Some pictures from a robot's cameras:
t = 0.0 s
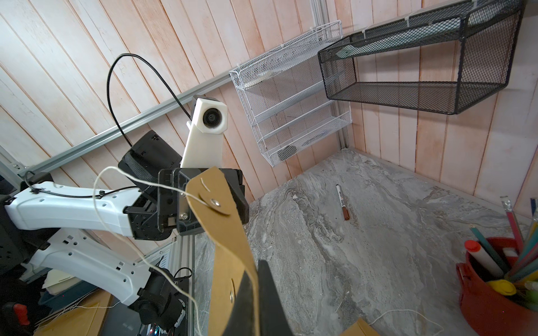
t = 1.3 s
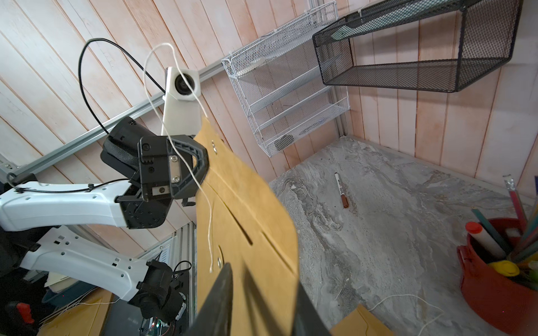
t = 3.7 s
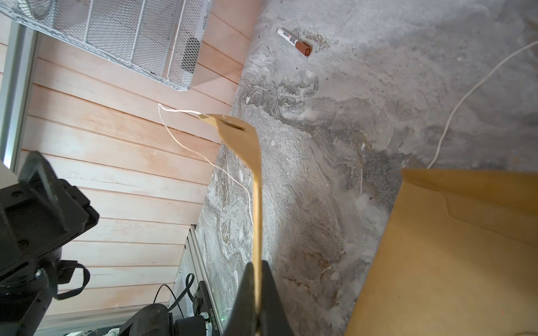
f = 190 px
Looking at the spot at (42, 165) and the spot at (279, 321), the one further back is the spot at (42, 165).
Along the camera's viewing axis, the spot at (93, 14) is 14 in out.
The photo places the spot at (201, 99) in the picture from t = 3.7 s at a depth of 21 in.
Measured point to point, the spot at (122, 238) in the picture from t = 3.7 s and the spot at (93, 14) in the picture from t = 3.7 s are 21 in apart.
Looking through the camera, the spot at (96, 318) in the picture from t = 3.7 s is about 23 in away.
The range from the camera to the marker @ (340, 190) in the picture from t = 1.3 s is 22 in.
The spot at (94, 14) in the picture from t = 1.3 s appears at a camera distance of 19 in.
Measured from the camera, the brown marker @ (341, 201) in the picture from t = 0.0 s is 23 in away.
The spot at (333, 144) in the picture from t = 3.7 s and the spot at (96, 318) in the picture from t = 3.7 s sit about 32 in from each other.
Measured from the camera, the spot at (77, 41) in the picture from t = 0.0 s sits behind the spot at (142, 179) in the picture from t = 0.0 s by 9 in.
